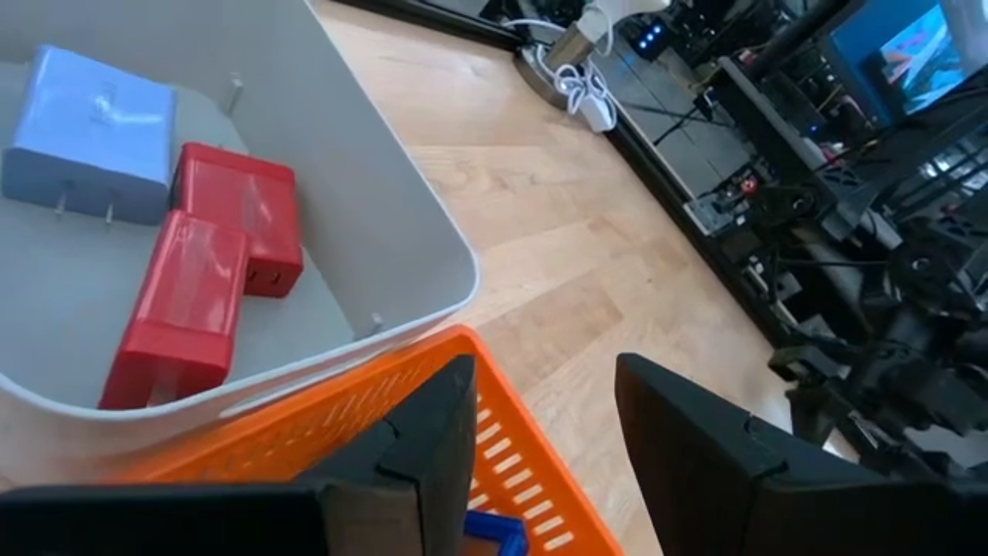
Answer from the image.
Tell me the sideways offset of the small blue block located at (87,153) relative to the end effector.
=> left: 0.157m
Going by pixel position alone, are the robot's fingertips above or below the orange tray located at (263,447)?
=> above
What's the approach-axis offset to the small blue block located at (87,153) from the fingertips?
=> 0.084m
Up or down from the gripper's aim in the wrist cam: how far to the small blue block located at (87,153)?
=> up: 0.039m
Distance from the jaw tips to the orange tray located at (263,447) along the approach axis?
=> 0.026m
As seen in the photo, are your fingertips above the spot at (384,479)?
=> yes
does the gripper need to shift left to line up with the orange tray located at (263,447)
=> yes
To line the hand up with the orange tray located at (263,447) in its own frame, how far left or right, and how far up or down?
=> left: 0.080m and down: 0.041m
